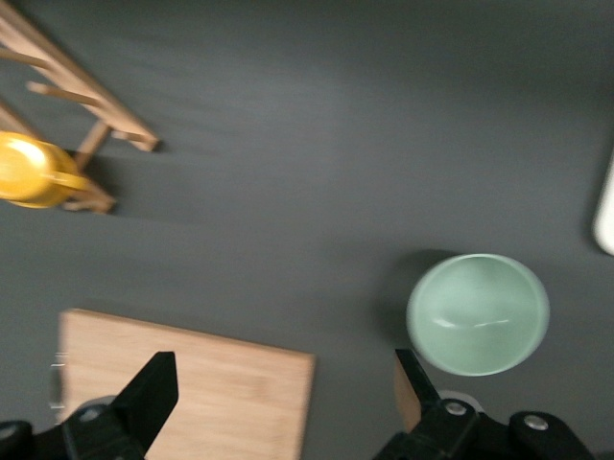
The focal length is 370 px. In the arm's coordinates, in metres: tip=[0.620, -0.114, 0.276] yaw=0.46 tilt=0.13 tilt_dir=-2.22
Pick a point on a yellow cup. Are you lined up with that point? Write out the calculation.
Yellow cup: pixel (39, 174)
Going straight down, the gripper lands at: (328, 251)
Offset right in the image ≈ -0.277 m
Offset up in the image ≈ 0.095 m
Image right, in the arm's axes = (cos(yaw), sin(yaw)) = (cos(0.46), sin(0.46)) = (0.896, 0.444)
Image up, in the arm's axes = (-sin(yaw), cos(yaw)) = (-0.444, 0.896)
Move = offset right * image right + offset up * image up = -0.277 * (0.896, 0.444) + 0.095 * (-0.444, 0.896) = (-0.290, -0.038) m
Target = tip + move = (0.620, -0.114) + (-0.290, -0.038) = (0.330, -0.152) m
Distance to move = sqrt((-0.290)^2 + (-0.038)^2) = 0.292 m
Lined up (within 0.02 m)? 0.292 >= 0.02, so no
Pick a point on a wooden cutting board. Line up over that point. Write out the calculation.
Wooden cutting board: pixel (244, 390)
Going straight down, the gripper lands at: (328, 251)
Offset right in the image ≈ -0.108 m
Offset up in the image ≈ -0.180 m
Image right, in the arm's axes = (cos(yaw), sin(yaw)) = (cos(0.46), sin(0.46)) = (0.896, 0.444)
Image up, in the arm's axes = (-sin(yaw), cos(yaw)) = (-0.444, 0.896)
Move = offset right * image right + offset up * image up = -0.108 * (0.896, 0.444) + (-0.180) * (-0.444, 0.896) = (-0.017, -0.209) m
Target = tip + move = (0.620, -0.114) + (-0.017, -0.209) = (0.603, -0.323) m
Distance to move = sqrt((-0.017)^2 + (-0.209)^2) = 0.210 m
Lined up before the move (within 0.02 m)? 0.210 >= 0.02, so no
